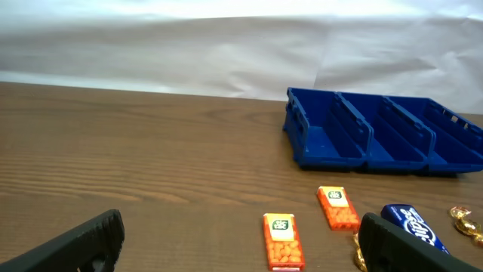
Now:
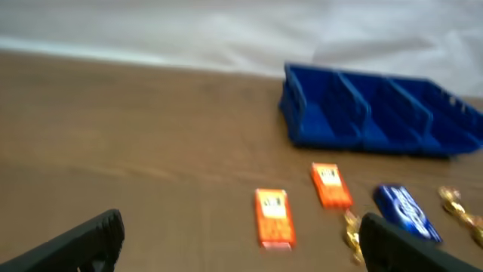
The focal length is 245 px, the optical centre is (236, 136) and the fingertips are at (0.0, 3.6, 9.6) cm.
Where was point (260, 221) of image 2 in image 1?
[269, 245]
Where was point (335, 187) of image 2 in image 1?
[342, 208]
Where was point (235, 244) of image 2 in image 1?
[244, 268]
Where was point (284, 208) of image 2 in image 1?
[293, 231]
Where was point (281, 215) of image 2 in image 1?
[290, 238]
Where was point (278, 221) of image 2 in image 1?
[286, 244]
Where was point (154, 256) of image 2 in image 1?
out of view
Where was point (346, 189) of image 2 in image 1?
[354, 210]
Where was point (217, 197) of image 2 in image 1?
[225, 222]
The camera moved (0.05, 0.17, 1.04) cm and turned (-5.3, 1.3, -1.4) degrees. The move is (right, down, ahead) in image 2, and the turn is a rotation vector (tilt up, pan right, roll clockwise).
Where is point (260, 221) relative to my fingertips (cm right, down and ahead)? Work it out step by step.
Same point in image 1: (269, 245)
Lens distortion: small
With the camera's turn undone = (269, 245) rotated by (5.3, -1.3, 1.4) degrees = (260, 219)
Disparity in y = 219 - 221 = -2 px, too small to triangulate
Depth by eye ≈ 26.8 cm
Right of the camera = (x - centre x) * depth / focal length = (260 - 236) * 26.8 / 245 = 2.6 cm
Down from the camera = (y - centre y) * depth / focal length = (221 - 136) * 26.8 / 245 = 9.3 cm
From the fingertips = (right, down, depth) - fingertips = (2.6, 9.3, 26.8) - (0.0, 3.6, 9.6) = (2.6, 5.7, 17.2) cm
Between the fingers? no
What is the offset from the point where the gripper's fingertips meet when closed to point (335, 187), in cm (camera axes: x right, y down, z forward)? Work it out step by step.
Same point in image 1: (342, 208)
Lens distortion: small
With the camera's turn undone = (342, 208) rotated by (5.3, -1.3, 1.4) degrees = (332, 186)
Disparity in x = 332 - 335 = -3 px, too small to triangulate
Depth by eye ≈ 31.6 cm
Right of the camera ≈ 12.9 cm
Down from the camera ≈ 6.5 cm
From the fingertips = (right, down, depth) - fingertips = (12.9, 6.5, 31.6) - (0.0, 3.6, 9.6) = (12.9, 2.9, 22.0) cm
Between the fingers? no
